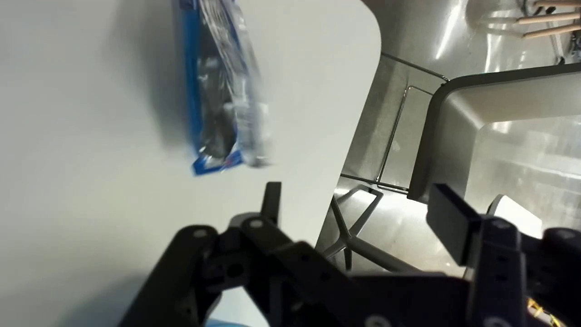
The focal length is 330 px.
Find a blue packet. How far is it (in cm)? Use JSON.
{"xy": [218, 91], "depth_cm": 24.0}
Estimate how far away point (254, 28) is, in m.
0.268
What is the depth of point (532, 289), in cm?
11.4
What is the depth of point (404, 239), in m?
2.067
